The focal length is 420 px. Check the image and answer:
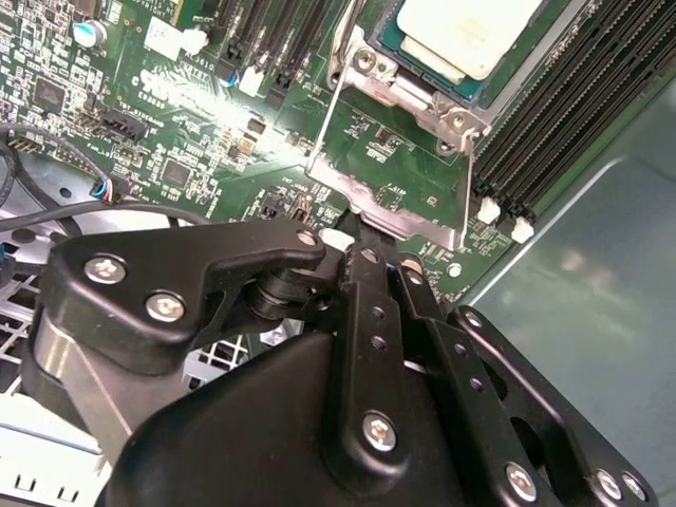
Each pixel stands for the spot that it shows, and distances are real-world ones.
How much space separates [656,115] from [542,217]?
60mm

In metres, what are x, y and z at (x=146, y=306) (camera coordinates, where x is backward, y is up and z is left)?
(-0.067, -0.009, 0.030)

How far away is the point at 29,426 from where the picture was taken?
0.565ft

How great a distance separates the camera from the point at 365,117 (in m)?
0.180

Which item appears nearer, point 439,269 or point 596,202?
point 596,202

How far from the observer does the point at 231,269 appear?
3.56 inches

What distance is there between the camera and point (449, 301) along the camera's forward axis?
236 millimetres

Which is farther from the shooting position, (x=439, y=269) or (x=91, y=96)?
(x=439, y=269)

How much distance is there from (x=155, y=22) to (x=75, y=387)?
0.147 meters

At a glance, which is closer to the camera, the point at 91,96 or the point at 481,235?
the point at 91,96

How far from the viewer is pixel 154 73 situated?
0.170m

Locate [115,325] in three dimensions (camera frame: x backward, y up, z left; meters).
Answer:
(-0.063, -0.011, 0.034)

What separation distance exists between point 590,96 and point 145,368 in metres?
0.192

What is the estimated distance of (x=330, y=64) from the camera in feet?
0.546

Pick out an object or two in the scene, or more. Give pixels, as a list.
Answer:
- cpu cover [387,203]

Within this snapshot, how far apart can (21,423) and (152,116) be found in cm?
13.9

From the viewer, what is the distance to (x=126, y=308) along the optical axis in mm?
65

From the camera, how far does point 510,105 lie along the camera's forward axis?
17.5 centimetres
